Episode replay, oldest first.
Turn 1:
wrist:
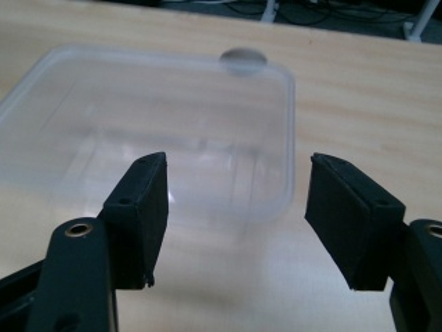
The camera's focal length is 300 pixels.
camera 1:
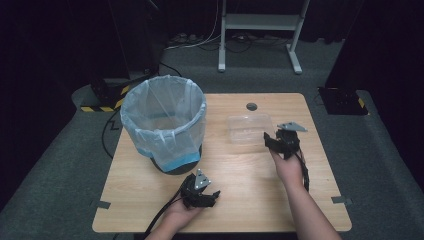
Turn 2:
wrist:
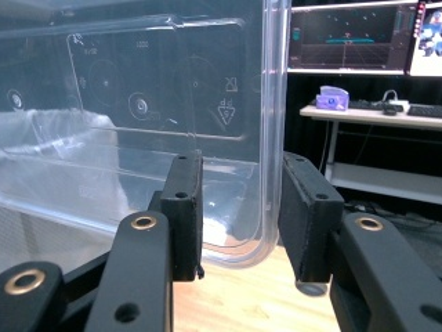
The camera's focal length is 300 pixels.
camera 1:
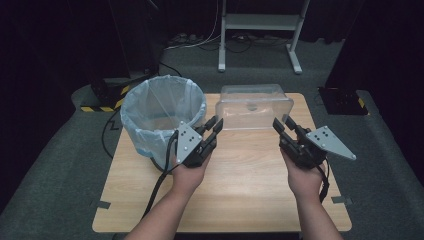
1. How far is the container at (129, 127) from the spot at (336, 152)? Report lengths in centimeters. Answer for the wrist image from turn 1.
16.9 cm
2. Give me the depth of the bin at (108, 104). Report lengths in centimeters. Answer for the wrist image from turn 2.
18.5 cm
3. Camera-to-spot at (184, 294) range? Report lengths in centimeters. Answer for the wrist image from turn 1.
17.0 cm
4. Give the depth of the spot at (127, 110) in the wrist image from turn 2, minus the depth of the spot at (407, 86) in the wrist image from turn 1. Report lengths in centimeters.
-10.7 cm
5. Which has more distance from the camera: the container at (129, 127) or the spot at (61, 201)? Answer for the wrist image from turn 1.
the container at (129, 127)
